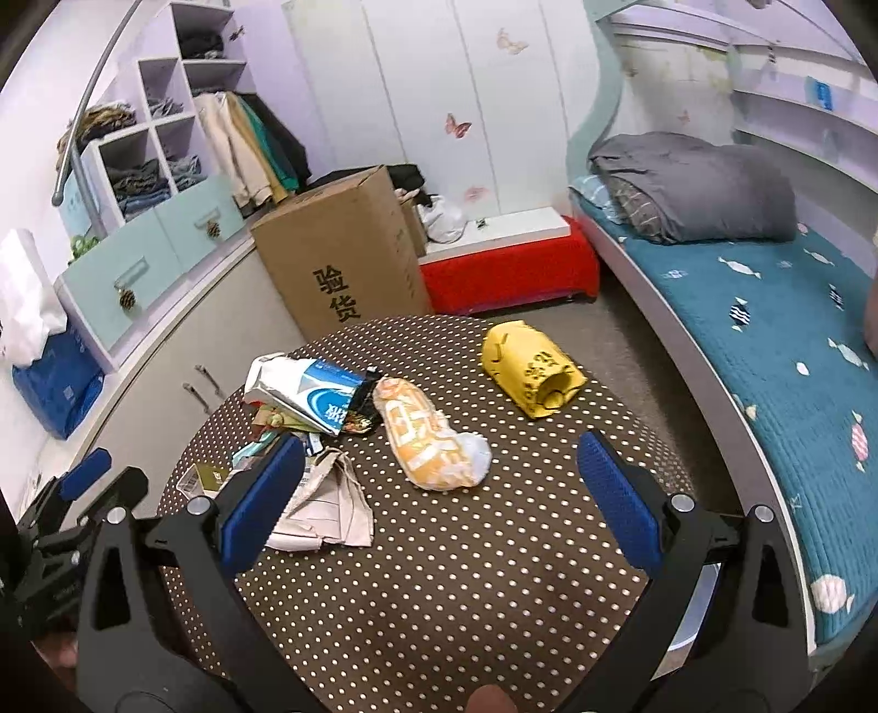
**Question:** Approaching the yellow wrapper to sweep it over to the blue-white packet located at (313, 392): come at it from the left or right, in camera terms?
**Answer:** right

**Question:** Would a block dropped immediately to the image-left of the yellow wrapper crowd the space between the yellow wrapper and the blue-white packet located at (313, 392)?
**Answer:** yes

